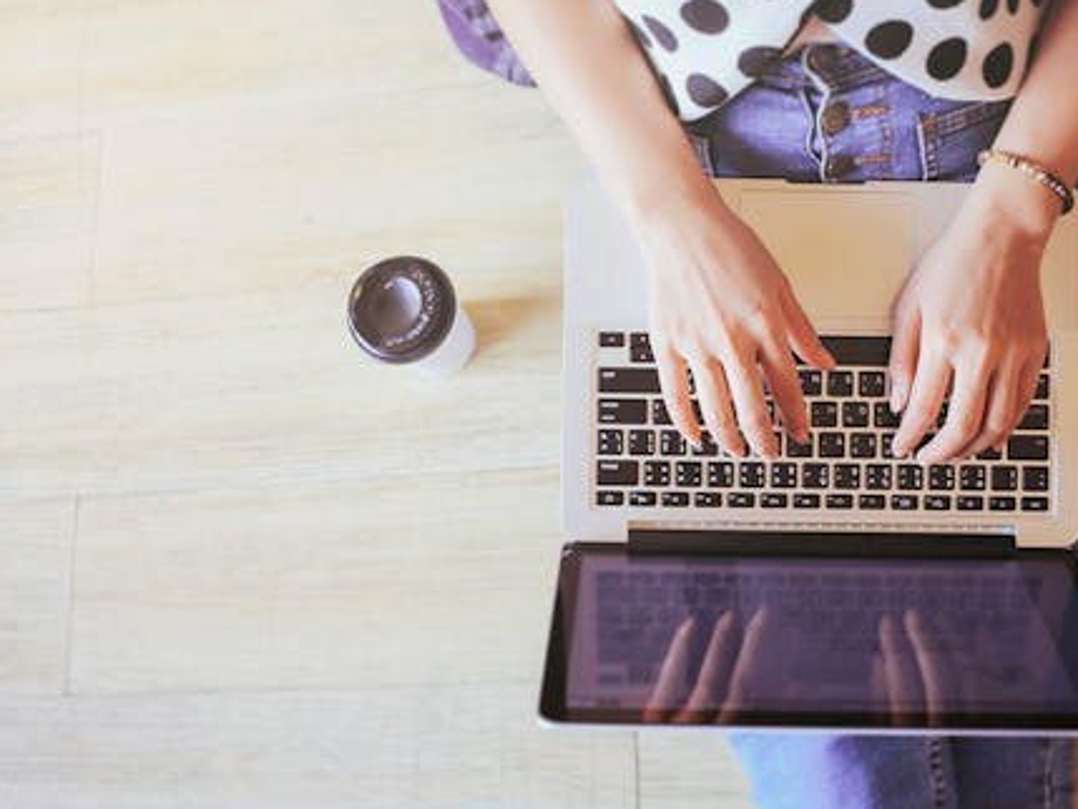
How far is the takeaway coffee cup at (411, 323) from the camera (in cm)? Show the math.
Edges: (346, 323), (473, 323)
Actual span ≈ 11.4 cm
Apparent span = 473 - 346 = 127 px
Focal length ≈ 1030 px
Distance from the camera = focal length × actual span / apparent span = 1030 × 11.4 / 127 = 92.5 cm
